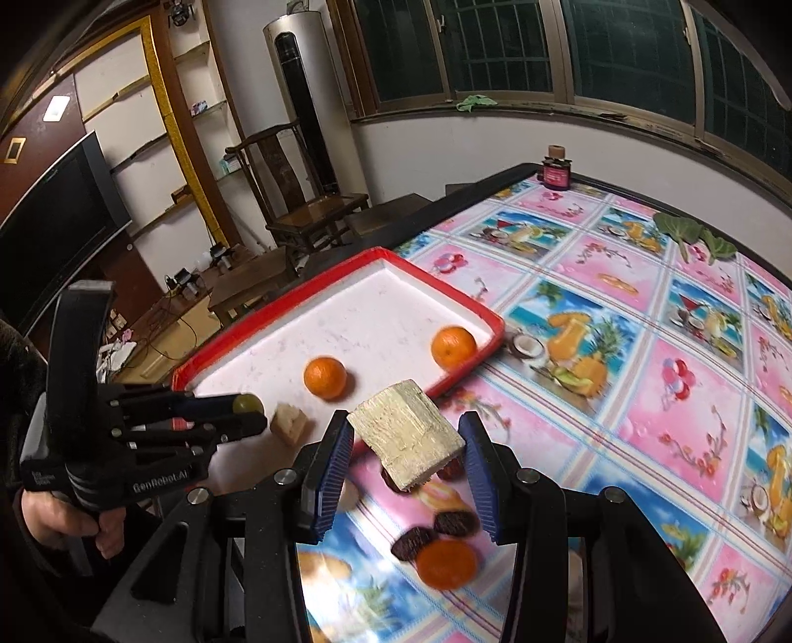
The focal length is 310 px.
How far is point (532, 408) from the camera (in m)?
0.215
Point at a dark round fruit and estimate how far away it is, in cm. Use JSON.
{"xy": [414, 539], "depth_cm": 15.4}
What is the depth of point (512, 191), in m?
0.509
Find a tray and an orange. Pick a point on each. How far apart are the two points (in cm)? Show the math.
Tray: at (375, 311), depth ≈ 32.2 cm
Orange: at (322, 376), depth ≈ 23.3 cm
Gap across the image ≈ 6.8 cm
Depth gap = 32.2 - 23.3 = 8.9 cm
Total distance = √(gap across the image² + depth gap²) = √(6.8² + 8.9²) = 11.2 cm
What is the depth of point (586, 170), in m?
0.974
